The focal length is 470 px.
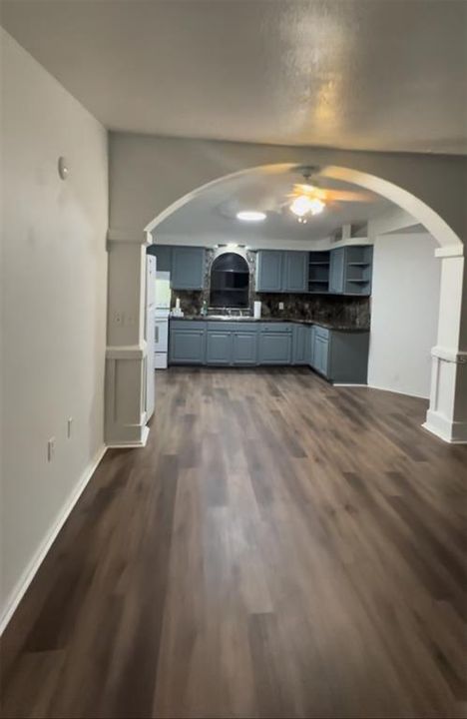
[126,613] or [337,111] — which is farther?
[337,111]

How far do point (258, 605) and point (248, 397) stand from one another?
403cm

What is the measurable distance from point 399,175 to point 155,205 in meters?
2.04

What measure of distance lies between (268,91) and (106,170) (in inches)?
59.5

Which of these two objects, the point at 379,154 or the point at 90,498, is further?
the point at 379,154

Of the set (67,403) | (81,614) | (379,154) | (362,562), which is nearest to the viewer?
(81,614)

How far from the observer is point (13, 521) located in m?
2.02

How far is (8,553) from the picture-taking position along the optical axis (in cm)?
197

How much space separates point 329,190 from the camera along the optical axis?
5.17m

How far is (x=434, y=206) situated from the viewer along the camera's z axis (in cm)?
406

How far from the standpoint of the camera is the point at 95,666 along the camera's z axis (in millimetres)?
1677

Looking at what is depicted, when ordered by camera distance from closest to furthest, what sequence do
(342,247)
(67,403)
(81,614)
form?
1. (81,614)
2. (67,403)
3. (342,247)

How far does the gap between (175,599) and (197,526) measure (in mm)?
660

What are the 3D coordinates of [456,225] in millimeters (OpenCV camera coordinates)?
(1939, -1167, 4129)

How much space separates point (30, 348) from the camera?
2.16 m

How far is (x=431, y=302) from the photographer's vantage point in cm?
612

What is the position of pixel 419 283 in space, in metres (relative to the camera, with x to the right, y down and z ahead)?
(2.44, -1.00, 6.23)

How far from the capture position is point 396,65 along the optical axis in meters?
2.36

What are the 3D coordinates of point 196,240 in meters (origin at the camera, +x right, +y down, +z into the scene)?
(-0.65, -2.07, 8.23)

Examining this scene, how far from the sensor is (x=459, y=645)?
6.00 feet

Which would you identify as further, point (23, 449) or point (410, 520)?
point (410, 520)

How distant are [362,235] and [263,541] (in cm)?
590

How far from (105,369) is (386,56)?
111 inches
